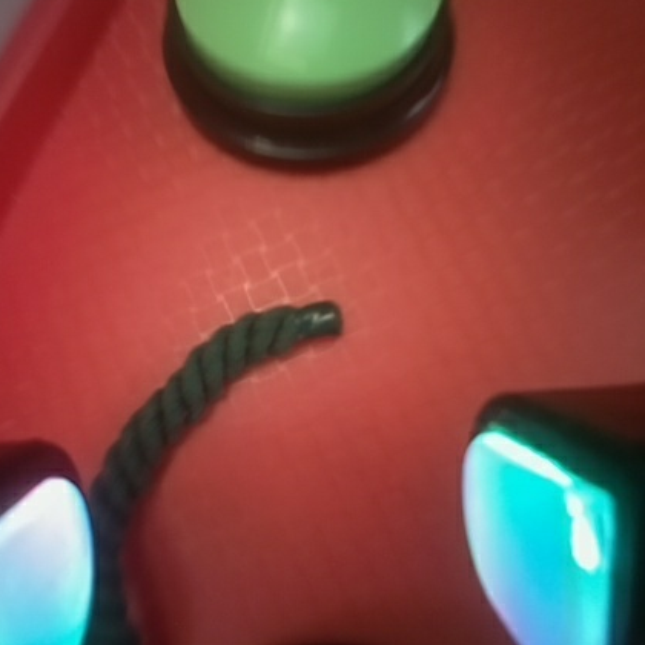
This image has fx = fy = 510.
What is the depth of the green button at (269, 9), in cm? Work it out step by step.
Physical size ≈ 6.7 cm
Edges: (178, 9), (438, 9)
Size in the image = 438 − 178 = 260 px
Depth = focal length × physical size ÷ size in the image = 510 × 6.7 ÷ 260 = 13.1 cm
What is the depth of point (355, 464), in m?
0.136
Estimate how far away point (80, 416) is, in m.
0.140
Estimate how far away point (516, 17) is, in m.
0.161
